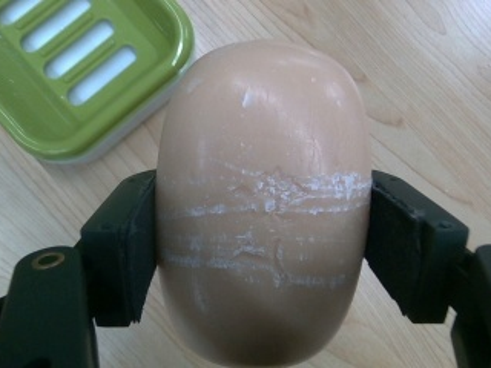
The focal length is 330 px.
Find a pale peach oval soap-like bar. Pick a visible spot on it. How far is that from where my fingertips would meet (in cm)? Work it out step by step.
Where the fingertips would meet: at (266, 203), depth: about 11.2 cm
Pale peach oval soap-like bar: at (264, 181), depth: about 7.7 cm
Ahead = object depth - fingertip depth = 7.7 - 11.2 = -3.5 cm
Right of the fingertips: about -0.3 cm
Down from the fingertips: about -0.7 cm
Straight-line distance = sqrt(ahead^2 + right^2 + down^2) = sqrt((-3.5)^2 + (-0.3)^2 + (-0.7)^2) = 3.6 cm
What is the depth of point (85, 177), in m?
0.176
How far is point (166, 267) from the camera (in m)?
0.088
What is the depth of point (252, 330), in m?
0.082
